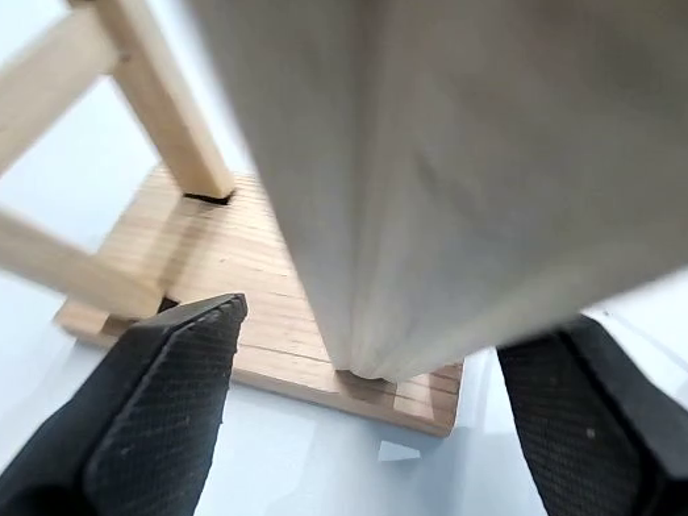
(1) what depth is the spot at pixel [157, 204] at
Use centimeters.
Solution: 27.2
(2) Which is closer to where the photo was taken from, the spot at pixel [226, 371] or the spot at pixel [470, 111]?
Solution: spot at pixel [470, 111]
(3) Along the viewing direction, how far away is the spot at pixel [98, 371]? Use centimeters.
Solution: 6.2
(4) I want the depth gap: how far behind the spot at pixel [98, 370] is the spot at pixel [409, 388]? Use centimeters.
Solution: 13.2
(5) What is the distance between the camera and the spot at pixel [538, 209]? Use centimeters.
Solution: 5.0
(6) Distance between the spot at pixel [409, 388] and the spot at pixel [157, 204] please
Use centimeters.
Solution: 20.2
(7) What is the true 3D distance from the spot at pixel [98, 371] to the spot at pixel [226, 371]? Use centimeters.
Solution: 3.2
